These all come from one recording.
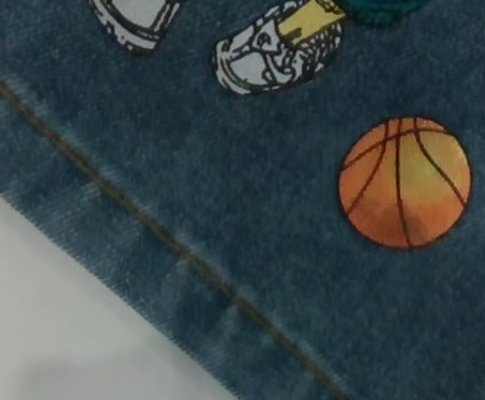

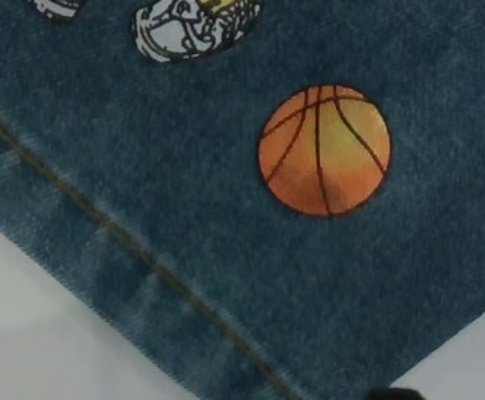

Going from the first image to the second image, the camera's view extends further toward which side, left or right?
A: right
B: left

A

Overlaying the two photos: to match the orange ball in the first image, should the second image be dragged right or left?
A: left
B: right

B

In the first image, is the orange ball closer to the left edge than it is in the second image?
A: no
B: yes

A

